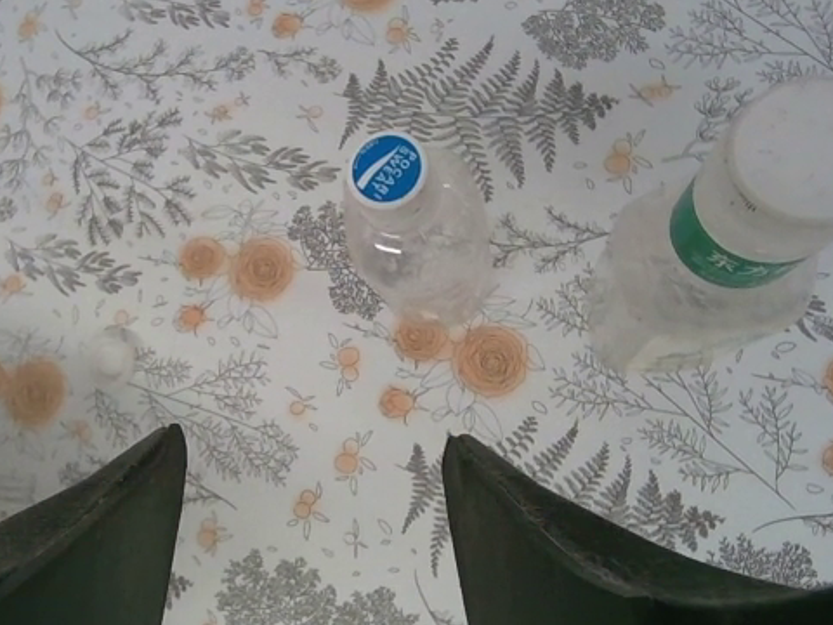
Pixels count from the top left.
From the wrist camera's view, toward which side should the round translucent cap located at (800, 143) be moved to get in line with the gripper?

left

Which lateral direction in the image, right or left, should the blue-white cap located at (389, 169) be shifted to align with the gripper?

left

